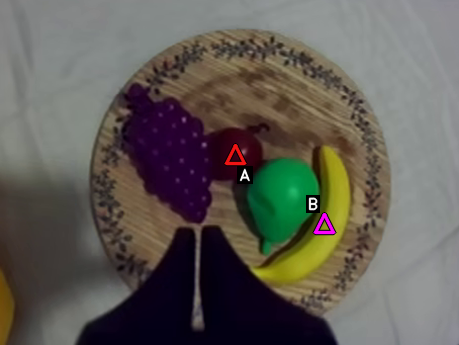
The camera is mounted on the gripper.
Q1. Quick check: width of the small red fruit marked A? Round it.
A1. roughly 5 cm

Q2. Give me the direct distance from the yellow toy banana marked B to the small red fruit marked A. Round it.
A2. roughly 12 cm

